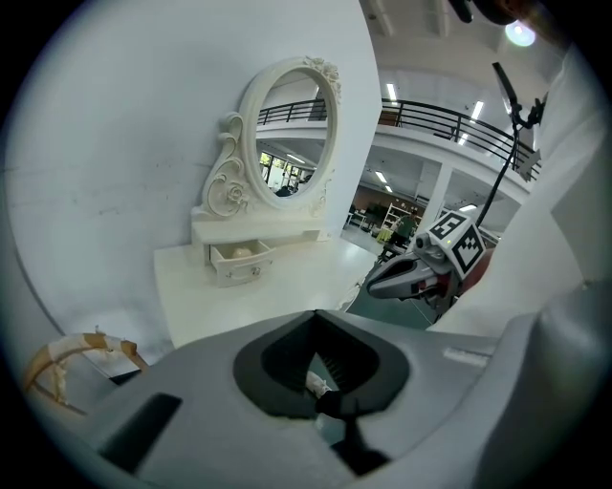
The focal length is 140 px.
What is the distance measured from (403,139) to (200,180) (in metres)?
3.64

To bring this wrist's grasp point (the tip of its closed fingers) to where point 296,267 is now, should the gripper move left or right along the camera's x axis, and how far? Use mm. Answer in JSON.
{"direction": "left", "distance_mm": 51}

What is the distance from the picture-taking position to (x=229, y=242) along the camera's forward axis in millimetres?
366

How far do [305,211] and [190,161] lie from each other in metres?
0.58

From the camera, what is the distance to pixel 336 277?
543 millimetres

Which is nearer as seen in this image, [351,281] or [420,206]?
[351,281]

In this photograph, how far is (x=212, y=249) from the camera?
1.118 feet

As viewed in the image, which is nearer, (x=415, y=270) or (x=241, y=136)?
(x=415, y=270)

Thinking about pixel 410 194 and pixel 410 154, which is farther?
pixel 410 194

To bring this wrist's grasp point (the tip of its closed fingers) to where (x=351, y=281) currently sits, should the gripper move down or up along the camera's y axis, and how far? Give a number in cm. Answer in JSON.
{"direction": "down", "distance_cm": 9.4}

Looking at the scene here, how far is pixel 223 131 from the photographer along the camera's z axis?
13.03 inches

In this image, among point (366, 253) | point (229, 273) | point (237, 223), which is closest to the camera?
point (229, 273)

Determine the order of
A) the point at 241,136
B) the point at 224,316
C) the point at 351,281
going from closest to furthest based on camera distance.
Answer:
the point at 224,316, the point at 241,136, the point at 351,281

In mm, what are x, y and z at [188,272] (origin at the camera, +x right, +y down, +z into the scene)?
(-314, 74, 310)

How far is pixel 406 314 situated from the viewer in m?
1.65

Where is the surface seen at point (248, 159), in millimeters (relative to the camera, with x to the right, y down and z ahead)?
(-199, -281, 412)

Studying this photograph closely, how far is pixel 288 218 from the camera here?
712mm

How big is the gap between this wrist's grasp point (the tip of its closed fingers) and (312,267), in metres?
0.44

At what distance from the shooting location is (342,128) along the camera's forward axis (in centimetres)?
70.7

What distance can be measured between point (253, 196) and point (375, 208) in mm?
4774

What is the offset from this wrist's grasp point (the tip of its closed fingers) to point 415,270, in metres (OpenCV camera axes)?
(0.163, -0.011, 0.089)

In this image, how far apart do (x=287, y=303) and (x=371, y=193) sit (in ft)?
16.40

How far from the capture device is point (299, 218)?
78.4cm

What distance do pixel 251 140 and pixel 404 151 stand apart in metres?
3.35

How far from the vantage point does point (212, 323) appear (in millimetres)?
227

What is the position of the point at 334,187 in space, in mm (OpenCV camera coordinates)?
(177, -397, 957)

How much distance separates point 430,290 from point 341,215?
1.20 m
